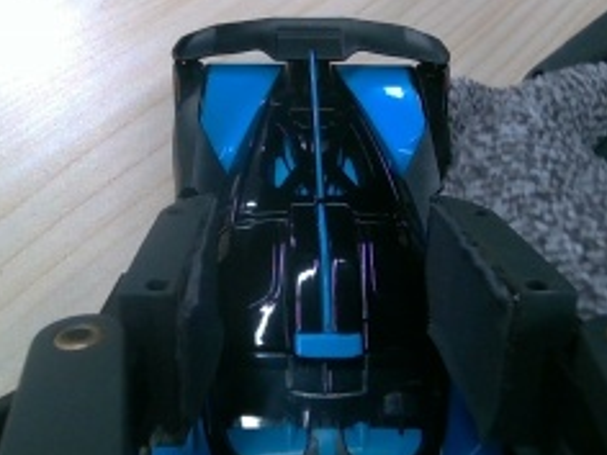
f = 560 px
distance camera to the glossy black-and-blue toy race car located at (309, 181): 100 mm
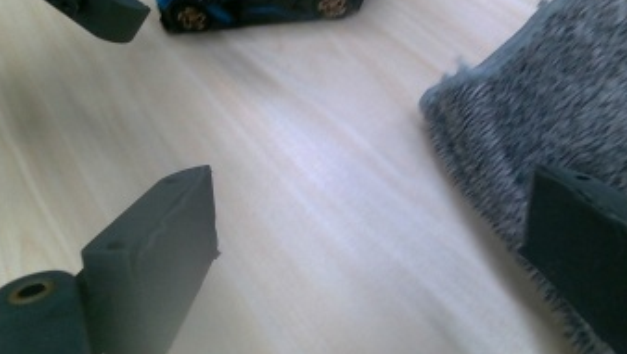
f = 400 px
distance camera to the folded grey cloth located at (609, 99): 139 mm
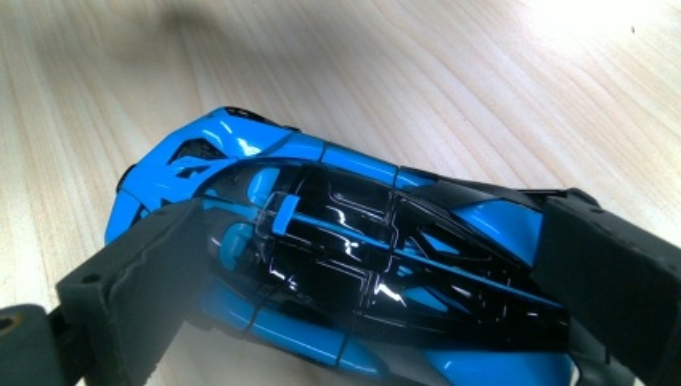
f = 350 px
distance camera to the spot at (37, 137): 140 mm
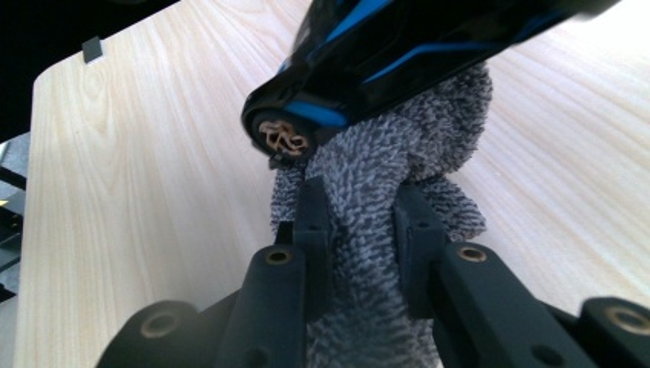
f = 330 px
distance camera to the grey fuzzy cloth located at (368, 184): 88 mm
